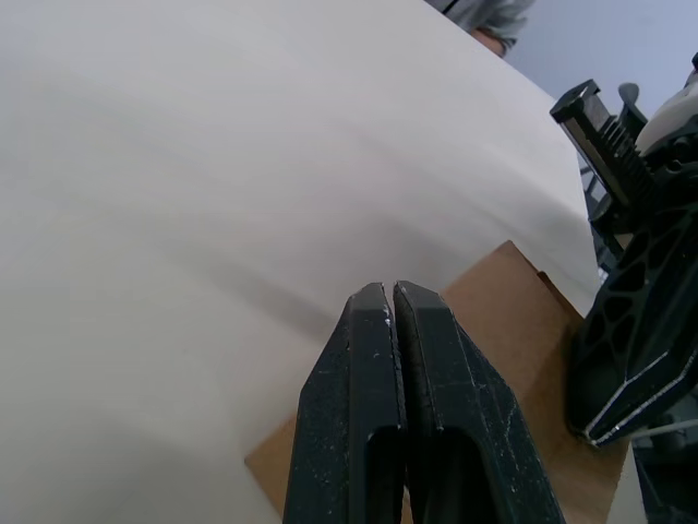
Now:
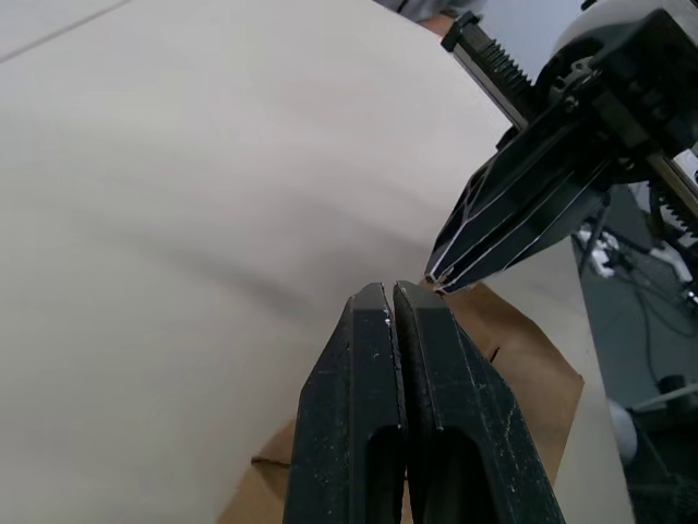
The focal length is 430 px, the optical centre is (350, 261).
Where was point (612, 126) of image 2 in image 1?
out of view
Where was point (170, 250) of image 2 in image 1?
[217, 189]
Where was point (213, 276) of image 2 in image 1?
[257, 222]
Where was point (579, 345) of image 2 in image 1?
hidden
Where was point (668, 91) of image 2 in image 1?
out of view
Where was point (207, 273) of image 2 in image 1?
[252, 218]
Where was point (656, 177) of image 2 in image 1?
out of view
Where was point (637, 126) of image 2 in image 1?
out of view
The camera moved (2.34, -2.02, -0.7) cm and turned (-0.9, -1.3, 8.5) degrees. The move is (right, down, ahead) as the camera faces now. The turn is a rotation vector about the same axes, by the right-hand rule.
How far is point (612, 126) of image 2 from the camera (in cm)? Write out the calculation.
Match in image 1: out of view, so can't triangulate
Depth by eye ≈ 12.1 cm
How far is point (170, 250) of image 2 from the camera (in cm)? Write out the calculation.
Match in image 1: (217, 189)
Lens distortion: small
Corrected for the turn = (217, 189) rotated by (0.9, 1.3, -8.5) degrees = (218, 202)
Disparity in x = 218 - 170 = 48 px
Pixels from centre = 218 - 350 = -132 px
Depth = (focal length * move right - pixels from centre * move ahead) / disparity = (430 * 2.34 - (-132) * (-0.7)) / 48 = (1006.2 - 92.4) / 48 = 913.8 / 48 = 19.0 cm
